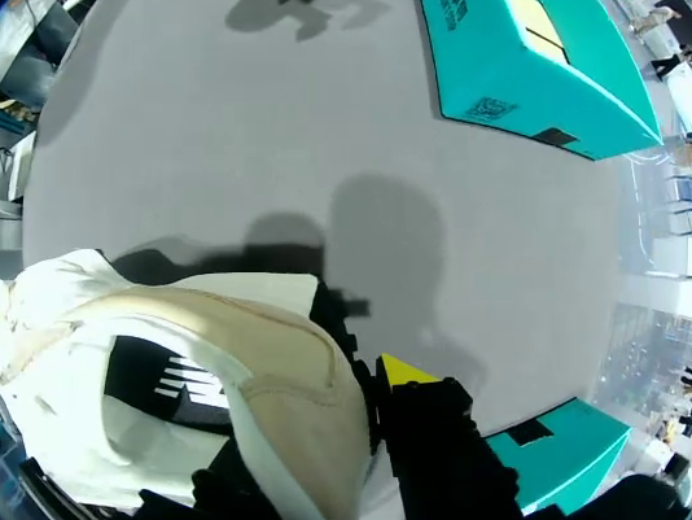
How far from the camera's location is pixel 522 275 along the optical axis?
0.272 metres

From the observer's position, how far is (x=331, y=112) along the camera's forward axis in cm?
23.7

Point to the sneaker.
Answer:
(195, 374)

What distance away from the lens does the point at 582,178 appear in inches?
10.93

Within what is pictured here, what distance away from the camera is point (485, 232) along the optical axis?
26.2 centimetres

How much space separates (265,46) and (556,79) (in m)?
0.284

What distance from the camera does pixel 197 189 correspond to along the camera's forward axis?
8.99 inches

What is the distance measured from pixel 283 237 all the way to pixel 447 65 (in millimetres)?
242

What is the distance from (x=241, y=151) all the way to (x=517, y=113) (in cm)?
27.3

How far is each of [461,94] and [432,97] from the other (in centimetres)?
4.6

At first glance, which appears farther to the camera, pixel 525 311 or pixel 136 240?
pixel 525 311

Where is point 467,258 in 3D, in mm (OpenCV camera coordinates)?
(124, -1, 262)

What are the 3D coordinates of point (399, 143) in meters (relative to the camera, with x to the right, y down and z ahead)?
(0.052, -0.113, 0.247)

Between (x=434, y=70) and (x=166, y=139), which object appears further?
(x=434, y=70)

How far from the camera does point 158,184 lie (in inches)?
8.75

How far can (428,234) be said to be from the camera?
25.5 centimetres

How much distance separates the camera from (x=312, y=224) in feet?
0.797
